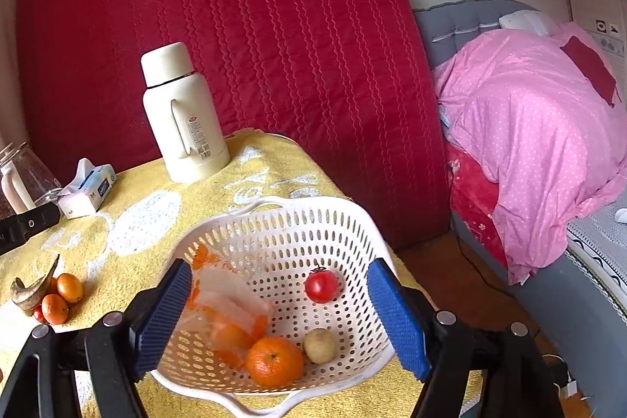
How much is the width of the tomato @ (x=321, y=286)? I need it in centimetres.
3.0 centimetres
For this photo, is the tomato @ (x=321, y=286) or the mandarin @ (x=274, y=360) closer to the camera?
the mandarin
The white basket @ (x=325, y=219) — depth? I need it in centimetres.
23.9 centimetres
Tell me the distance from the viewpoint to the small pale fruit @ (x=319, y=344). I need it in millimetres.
172 millimetres
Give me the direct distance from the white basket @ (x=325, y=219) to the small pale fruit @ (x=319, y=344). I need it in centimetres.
10.7 centimetres
